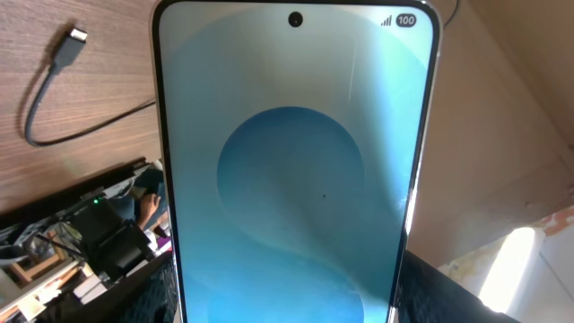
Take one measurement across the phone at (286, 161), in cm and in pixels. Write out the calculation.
Actual size ≈ 7.0 cm
Opposite edges: (164, 161), (419, 161)
Size in the image = 419 - 164 = 255 px
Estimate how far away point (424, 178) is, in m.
0.836
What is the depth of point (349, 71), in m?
0.072
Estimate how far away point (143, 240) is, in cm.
47.0
